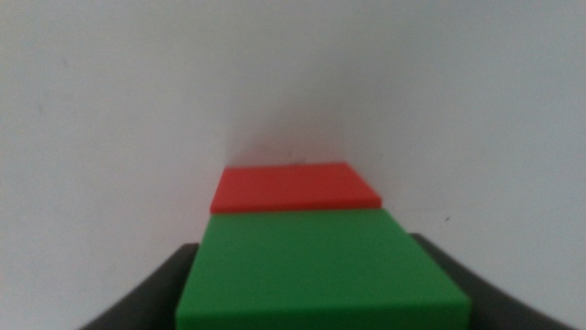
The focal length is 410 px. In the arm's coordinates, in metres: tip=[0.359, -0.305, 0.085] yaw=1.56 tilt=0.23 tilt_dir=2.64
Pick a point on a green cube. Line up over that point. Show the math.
Green cube: at (312, 269)
Going straight down, the gripper lands at: (292, 217)
Offset right in the picture: about -0.003 m
Offset up in the picture: about 0.011 m, after correcting for the viewing angle (in raw pixels, the point is below the landing spot)
Picture right, in the arm's axes = (cos(yaw), sin(yaw)) = (cos(1.56), sin(1.56)) = (0.011, 1.000)
Picture up, in the arm's axes = (-sin(yaw), cos(yaw)) = (-1.000, 0.011)
Move = offset right * picture right + offset up * picture up = -0.003 * (0.011, 1.000) + 0.011 * (-1.000, 0.011) = (-0.011, -0.003) m
New position = tip + move = (0.359, -0.305) + (-0.011, -0.003) = (0.348, -0.308) m
Length of the move = sqrt((-0.011)^2 + (-0.003)^2) = 0.011 m
Lined up already (within 0.02 m)? 0.011 < 0.02, so yes
